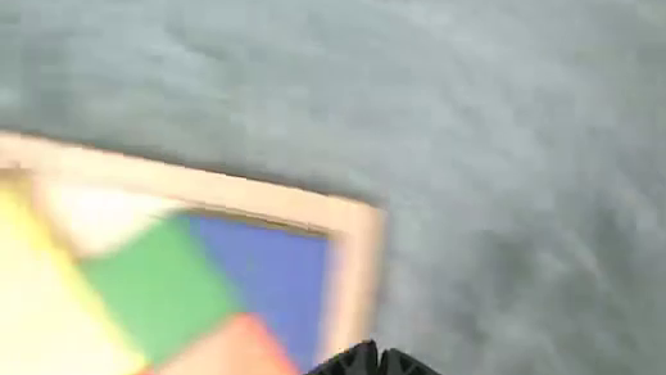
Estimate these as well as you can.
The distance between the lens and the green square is 7.1 inches.
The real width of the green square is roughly 1.3 inches.
